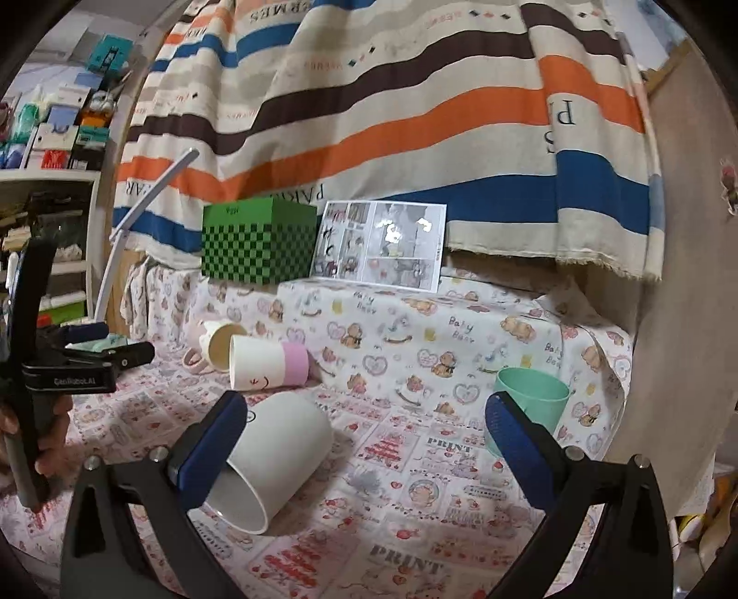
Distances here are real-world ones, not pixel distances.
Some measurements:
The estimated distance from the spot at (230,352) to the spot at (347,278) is 9.0 in.
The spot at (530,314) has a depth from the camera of 13.3 in.
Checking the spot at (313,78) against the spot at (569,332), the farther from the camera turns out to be the spot at (313,78).
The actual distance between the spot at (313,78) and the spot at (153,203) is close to 18.2 in.
